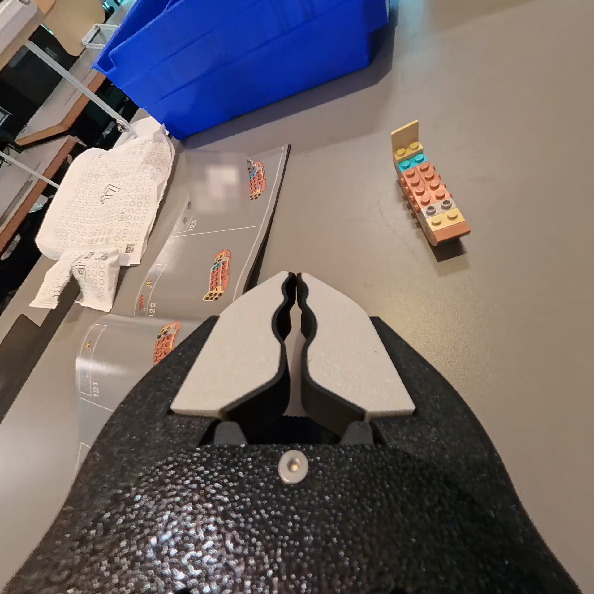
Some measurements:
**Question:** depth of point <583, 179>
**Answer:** 12.8 cm

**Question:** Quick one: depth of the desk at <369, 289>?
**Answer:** 15.4 cm

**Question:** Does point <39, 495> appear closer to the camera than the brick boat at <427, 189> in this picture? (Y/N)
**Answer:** N

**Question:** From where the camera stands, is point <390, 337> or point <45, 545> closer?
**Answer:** Point <45, 545>

